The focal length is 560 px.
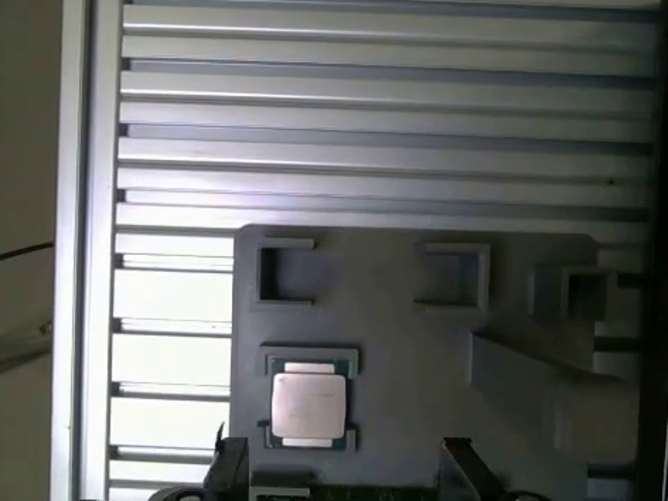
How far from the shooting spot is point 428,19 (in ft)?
1.145

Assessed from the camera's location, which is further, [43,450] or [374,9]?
[43,450]

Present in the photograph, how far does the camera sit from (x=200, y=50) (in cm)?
34.2

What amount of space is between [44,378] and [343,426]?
1043mm

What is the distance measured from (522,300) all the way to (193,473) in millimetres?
227

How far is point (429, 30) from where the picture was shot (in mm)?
349

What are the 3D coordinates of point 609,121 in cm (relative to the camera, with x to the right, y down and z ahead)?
(16.6, -7.8, 35.2)

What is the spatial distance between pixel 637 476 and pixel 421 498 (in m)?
0.132

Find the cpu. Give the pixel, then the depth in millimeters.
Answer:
(310, 408), 316 millimeters

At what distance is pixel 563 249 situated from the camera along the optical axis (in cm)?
34.2

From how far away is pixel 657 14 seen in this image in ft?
1.162

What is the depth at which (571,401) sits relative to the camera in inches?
7.85

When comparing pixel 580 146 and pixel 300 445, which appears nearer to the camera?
pixel 300 445

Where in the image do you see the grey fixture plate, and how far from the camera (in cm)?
(413, 365), 33.5 cm

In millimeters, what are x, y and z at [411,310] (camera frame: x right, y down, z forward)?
(46, 36, 336)

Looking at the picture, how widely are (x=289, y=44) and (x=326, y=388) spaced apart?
20.6 centimetres

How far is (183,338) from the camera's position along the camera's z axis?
336 millimetres

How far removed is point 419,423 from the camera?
0.334 metres

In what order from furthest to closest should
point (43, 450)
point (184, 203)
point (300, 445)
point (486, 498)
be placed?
point (43, 450) > point (184, 203) > point (300, 445) > point (486, 498)
